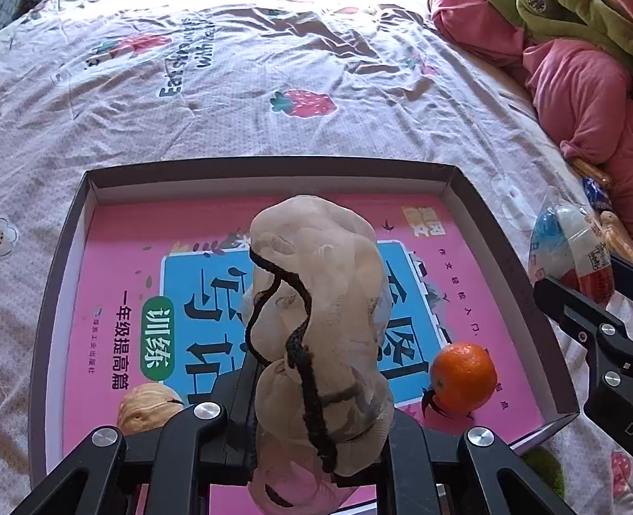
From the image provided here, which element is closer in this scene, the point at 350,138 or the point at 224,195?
the point at 224,195

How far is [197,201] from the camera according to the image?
0.232 m

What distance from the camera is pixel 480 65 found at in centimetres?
63.2

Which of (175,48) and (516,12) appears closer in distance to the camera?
(175,48)

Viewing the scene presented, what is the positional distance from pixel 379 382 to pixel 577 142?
642mm

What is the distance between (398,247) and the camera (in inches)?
9.55

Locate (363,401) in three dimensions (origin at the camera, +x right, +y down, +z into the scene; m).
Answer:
(0.010, 0.031, 0.068)

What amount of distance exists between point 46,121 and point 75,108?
0.034 m

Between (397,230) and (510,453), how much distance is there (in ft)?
0.668

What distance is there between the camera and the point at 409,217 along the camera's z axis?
263mm

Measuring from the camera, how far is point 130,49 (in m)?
0.340

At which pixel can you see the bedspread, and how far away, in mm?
(245, 73), 350 mm

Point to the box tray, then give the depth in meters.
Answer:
(50, 299), 0.143 meters

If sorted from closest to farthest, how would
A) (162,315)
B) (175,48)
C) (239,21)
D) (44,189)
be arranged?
(162,315), (44,189), (175,48), (239,21)

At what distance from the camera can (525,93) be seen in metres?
0.617

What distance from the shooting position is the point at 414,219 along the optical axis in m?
0.263

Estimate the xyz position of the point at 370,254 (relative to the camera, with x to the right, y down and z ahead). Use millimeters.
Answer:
(13, -1, 82)

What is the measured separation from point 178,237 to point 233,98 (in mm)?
184

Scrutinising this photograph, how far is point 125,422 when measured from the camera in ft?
0.393

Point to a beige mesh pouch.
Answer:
(320, 321)
